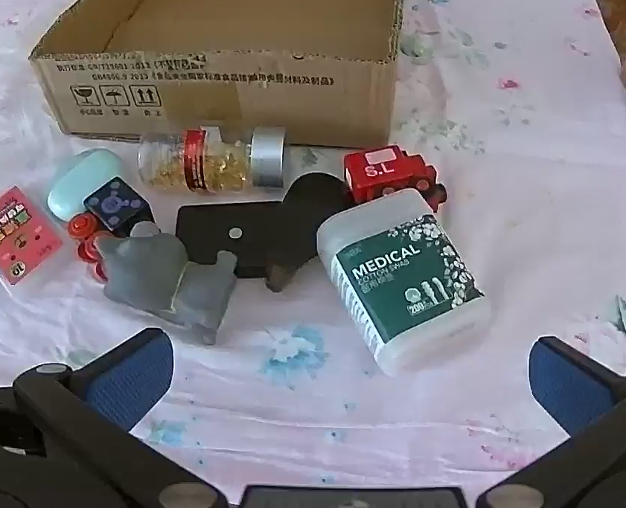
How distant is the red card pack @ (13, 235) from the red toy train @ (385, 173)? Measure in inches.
9.7 inches
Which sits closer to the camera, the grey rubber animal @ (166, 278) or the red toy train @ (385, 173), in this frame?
the grey rubber animal
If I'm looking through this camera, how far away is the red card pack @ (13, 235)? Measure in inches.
13.0 inches
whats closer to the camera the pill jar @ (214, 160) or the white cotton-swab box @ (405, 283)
the white cotton-swab box
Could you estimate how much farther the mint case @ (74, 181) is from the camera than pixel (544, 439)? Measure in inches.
3.2 inches
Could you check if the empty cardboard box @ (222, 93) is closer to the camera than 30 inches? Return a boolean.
true
